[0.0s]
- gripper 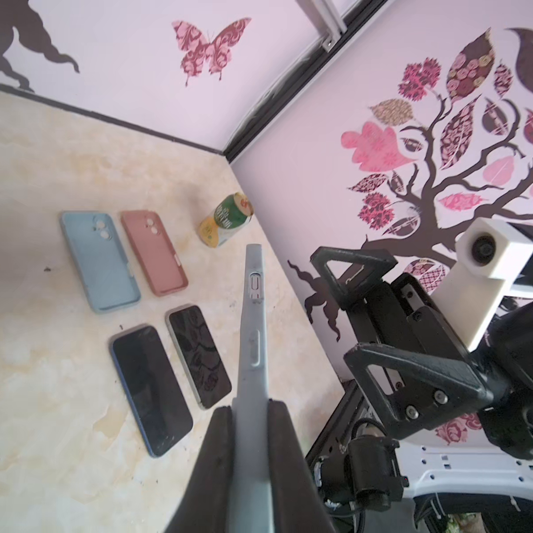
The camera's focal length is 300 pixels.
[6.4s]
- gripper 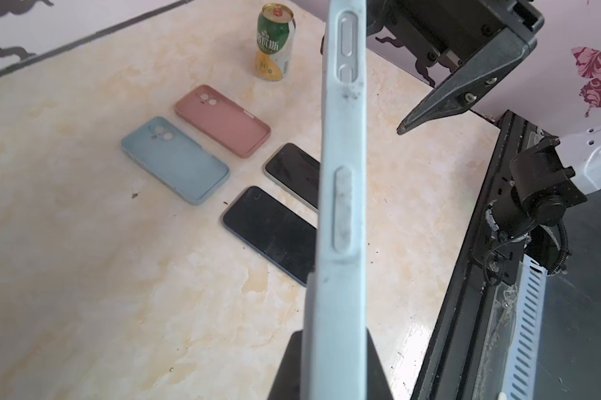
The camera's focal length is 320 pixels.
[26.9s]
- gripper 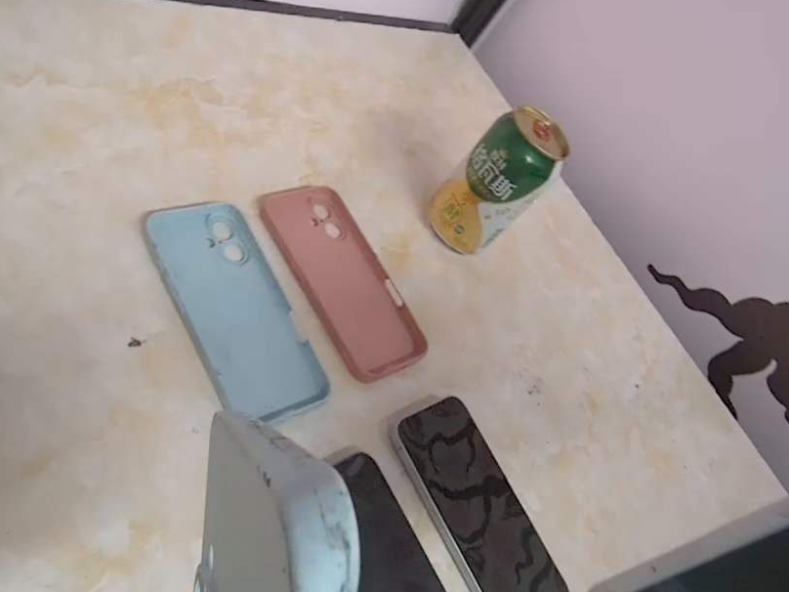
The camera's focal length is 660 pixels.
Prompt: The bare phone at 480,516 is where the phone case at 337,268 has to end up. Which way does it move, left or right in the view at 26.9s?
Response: right

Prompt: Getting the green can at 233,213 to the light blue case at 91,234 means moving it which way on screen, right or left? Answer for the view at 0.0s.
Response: left

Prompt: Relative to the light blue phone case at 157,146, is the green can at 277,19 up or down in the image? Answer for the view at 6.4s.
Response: up

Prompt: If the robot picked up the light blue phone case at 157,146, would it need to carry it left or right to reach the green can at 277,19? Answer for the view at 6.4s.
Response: right

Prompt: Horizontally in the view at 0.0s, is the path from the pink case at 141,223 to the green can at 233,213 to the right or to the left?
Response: right

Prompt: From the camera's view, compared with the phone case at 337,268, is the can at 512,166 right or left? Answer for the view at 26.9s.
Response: right

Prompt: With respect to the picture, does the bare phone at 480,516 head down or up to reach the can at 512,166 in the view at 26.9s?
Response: up

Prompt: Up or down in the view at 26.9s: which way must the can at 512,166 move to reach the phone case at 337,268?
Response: down

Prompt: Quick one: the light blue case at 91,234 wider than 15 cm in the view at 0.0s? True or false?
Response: false

